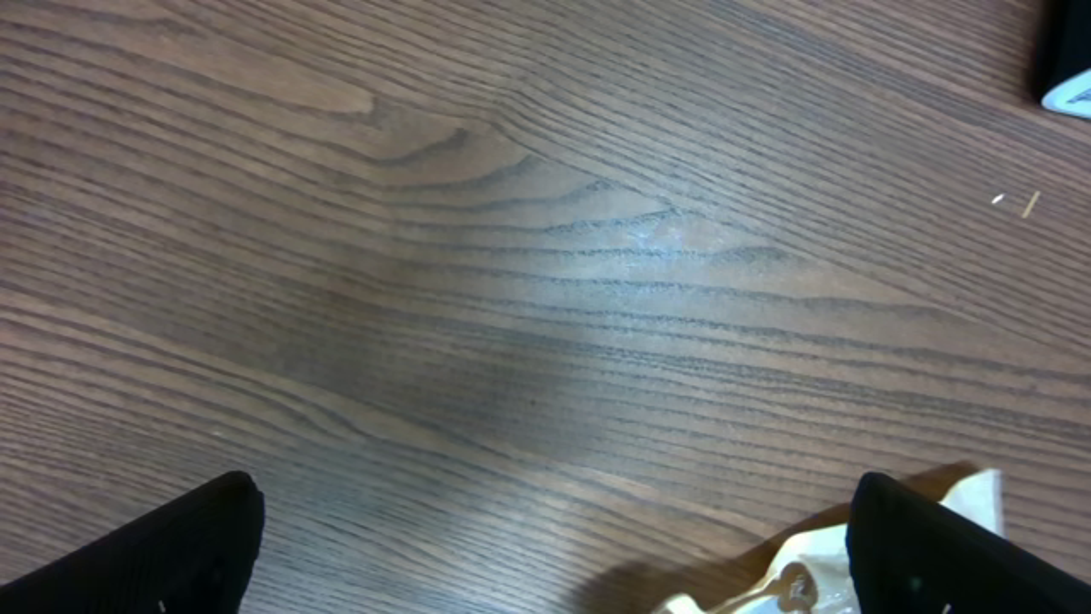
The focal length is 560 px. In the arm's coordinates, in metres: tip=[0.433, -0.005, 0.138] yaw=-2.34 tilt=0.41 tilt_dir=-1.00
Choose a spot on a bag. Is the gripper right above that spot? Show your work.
Bag: pixel (819, 579)
Where the gripper would land: (513, 367)
Offset right in the image ≈ 0.145 m
Offset up in the image ≈ -0.103 m
Image right, in the arm's axes = (cos(yaw), sin(yaw)) = (cos(-2.34), sin(-2.34)) = (-0.696, -0.718)
Image up, in the arm's axes = (-sin(yaw), cos(yaw)) = (0.718, -0.696)
Move = offset right × image right + offset up × image up = 0.145 × (-0.696, -0.718) + (-0.103) × (0.718, -0.696) = (-0.175, -0.032) m
New position = tip + move = (0.433, -0.005) + (-0.175, -0.032) = (0.258, -0.037) m
Distance to move = √((-0.175)² + (-0.032)²) = 0.178 m
Lined up (within 0.02 m)? 0.178 ≥ 0.02, so no
